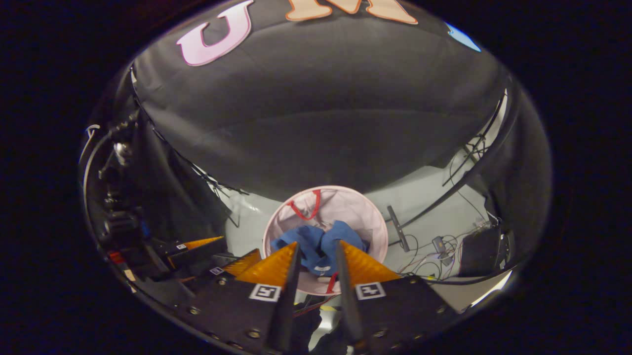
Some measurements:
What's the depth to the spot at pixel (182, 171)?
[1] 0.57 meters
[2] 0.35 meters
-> 1
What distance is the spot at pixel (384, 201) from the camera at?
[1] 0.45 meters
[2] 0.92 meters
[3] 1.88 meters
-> 2
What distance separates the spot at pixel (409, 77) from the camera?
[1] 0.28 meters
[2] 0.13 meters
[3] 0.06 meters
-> 1
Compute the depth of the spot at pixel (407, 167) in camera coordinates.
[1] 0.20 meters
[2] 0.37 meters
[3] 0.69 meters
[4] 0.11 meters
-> 3
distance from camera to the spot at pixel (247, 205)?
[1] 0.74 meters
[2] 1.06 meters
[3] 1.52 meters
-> 2
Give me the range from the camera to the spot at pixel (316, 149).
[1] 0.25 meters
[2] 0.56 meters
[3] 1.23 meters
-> 2
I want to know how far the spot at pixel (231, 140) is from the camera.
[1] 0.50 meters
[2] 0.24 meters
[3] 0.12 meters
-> 1
